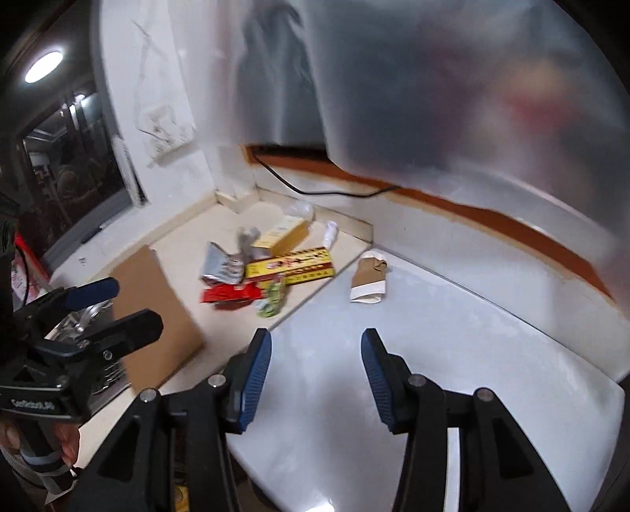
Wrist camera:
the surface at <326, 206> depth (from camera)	19 in
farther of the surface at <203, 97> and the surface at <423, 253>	the surface at <203, 97>
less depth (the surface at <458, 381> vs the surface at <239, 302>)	the surface at <458, 381>
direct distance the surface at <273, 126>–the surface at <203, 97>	11 in
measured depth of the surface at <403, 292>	14 in
